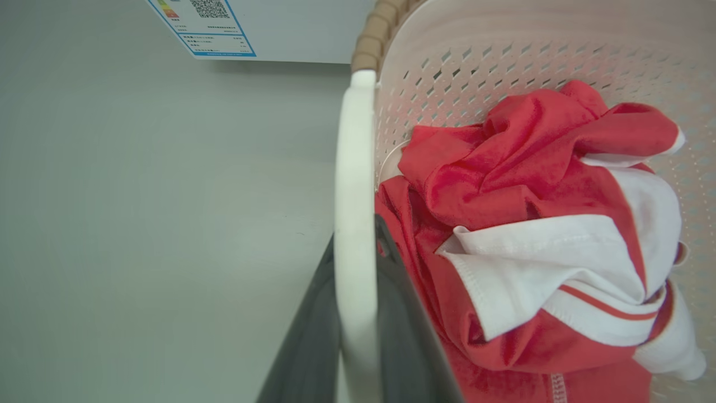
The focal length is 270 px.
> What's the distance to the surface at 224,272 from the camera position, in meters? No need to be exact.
0.22 meters
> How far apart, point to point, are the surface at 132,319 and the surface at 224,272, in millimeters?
99 millimeters
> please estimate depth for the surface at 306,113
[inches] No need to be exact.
9 inches
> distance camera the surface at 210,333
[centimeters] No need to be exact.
22 centimeters
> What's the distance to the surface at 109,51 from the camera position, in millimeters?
260 millimeters
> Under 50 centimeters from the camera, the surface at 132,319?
Yes
